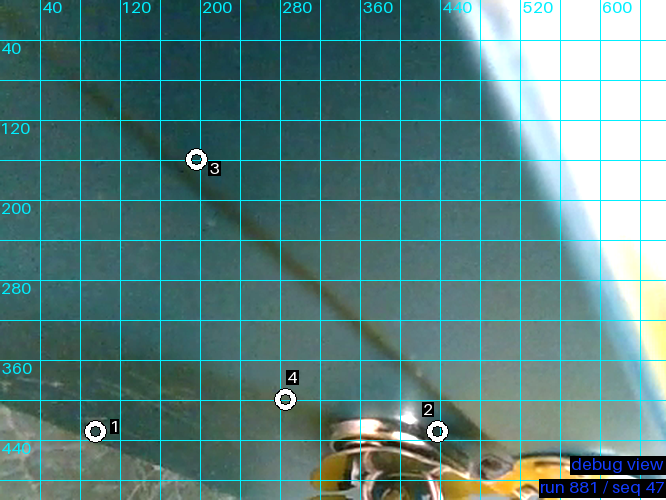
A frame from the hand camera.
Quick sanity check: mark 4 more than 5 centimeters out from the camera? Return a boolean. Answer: True
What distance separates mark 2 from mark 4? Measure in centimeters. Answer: 1.8
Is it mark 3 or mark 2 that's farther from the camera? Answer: mark 2
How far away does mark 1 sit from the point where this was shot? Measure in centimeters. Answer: 8.4
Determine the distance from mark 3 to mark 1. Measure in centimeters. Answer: 5.6
